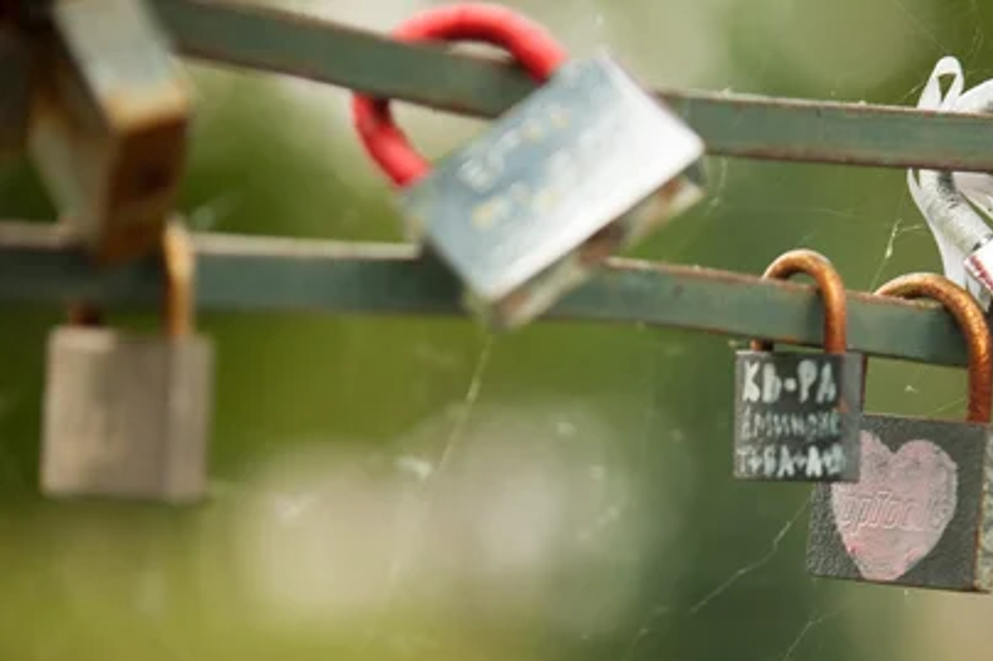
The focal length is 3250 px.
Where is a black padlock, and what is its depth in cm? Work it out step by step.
Location: (920, 480)
Opposite edges: (888, 583), (974, 301)
Size in the image = √((974 - 888)² + (583 - 301)²) = 295 px
True size ≈ 6.9 cm
Depth = focal length × true size / size in the image = 3250 × 6.9 / 295 = 76.0 cm
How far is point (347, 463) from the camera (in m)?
0.823
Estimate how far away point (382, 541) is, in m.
0.839
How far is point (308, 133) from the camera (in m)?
0.795
